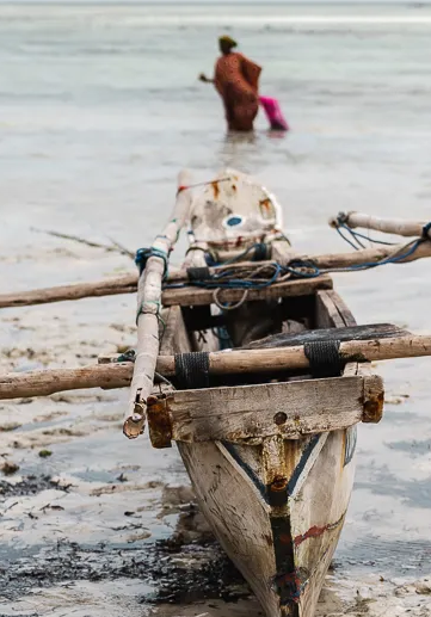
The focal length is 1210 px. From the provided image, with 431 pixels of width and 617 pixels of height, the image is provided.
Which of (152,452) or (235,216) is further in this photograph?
(235,216)

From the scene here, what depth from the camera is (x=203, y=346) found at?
21.5ft

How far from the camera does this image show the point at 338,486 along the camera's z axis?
3797 mm

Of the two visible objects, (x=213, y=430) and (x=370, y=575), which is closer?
(x=213, y=430)

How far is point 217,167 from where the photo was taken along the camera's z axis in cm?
1535

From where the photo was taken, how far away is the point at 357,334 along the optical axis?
445 centimetres

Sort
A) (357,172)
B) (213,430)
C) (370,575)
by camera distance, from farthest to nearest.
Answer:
(357,172)
(370,575)
(213,430)

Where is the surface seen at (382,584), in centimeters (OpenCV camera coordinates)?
(62, 102, 444)

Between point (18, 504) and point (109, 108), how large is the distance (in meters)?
19.3

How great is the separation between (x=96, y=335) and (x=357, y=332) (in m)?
3.48

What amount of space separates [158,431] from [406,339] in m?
1.06

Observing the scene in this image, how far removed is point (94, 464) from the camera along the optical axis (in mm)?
5736

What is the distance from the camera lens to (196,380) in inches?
160

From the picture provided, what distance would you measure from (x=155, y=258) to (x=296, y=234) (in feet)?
16.6

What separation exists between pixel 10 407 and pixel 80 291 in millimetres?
837

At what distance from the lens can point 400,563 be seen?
4.62 meters

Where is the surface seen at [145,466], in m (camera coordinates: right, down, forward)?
(-0.33, 0.75, 5.74)

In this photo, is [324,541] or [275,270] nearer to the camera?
[324,541]

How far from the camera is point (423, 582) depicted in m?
4.44

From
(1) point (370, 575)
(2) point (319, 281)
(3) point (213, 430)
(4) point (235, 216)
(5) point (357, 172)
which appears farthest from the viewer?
(5) point (357, 172)

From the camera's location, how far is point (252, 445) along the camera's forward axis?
354 cm

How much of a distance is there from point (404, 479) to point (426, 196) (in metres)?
7.52

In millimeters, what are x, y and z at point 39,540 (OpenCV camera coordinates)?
(-713, 942, 4924)
